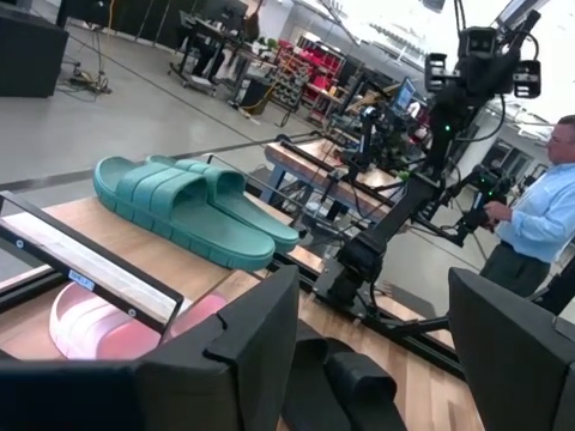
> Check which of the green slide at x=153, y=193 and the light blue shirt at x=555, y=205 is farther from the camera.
light blue shirt
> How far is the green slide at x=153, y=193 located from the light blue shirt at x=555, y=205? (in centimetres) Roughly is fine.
171
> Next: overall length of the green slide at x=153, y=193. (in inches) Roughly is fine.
10
